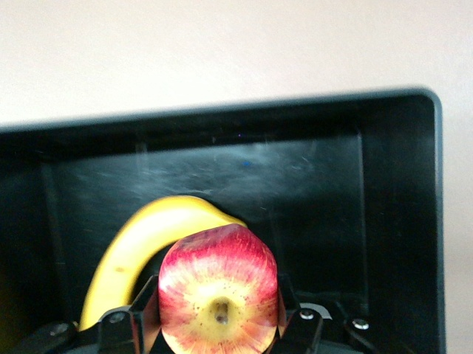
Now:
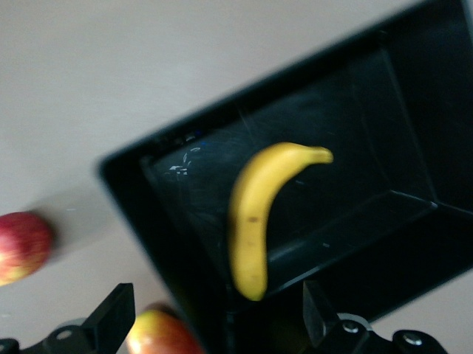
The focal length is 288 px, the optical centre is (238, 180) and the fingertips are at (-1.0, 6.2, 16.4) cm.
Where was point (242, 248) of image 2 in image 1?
[98, 295]
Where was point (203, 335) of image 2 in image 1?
out of view
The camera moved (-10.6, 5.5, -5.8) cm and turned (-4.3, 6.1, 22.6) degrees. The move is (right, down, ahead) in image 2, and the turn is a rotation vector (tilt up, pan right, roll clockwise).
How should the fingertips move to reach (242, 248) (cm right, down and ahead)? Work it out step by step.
Match in image 1: (98, 295)
Lens distortion: small
With the camera's turn undone = (98, 295) rotated by (4.3, -6.1, -22.6) degrees = (117, 327)
Shift in x = 117 - 242 = -125 px
Pixels from centre = 117 - 238 = -121 px
Depth = (focal length × move right - pixels from centre × move ahead) / shift = (288 × (-10.6) - (-121) × (-5.8)) / (-125) = (-3052.8 - 701.8) / (-125) = -3754.6 / (-125) = 30.0 cm
Right of the camera = (x - centre x) × depth / focal length = (242 - 238) × 30.0 / 288 = 0.4 cm
Down from the camera = (y - centre y) × depth / focal length = (248 - 180) × 30.0 / 288 = 7.1 cm
From the fingertips = (right, down, depth) - fingertips = (0.4, 7.1, 30.0) - (-1.0, 6.2, 16.4) = (1.4, 0.9, 13.6) cm
Between the fingers? no
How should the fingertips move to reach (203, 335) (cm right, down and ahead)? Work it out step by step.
Match in image 1: out of view, so can't triangulate
Estimated depth ≈ 25.0 cm
Right of the camera ≈ -3.1 cm
Down from the camera ≈ 13.7 cm
From the fingertips = (right, down, depth) - fingertips = (-3.1, 13.7, 25.0) - (-1.0, 6.2, 16.4) = (-2.1, 7.5, 8.6) cm
Between the fingers? no
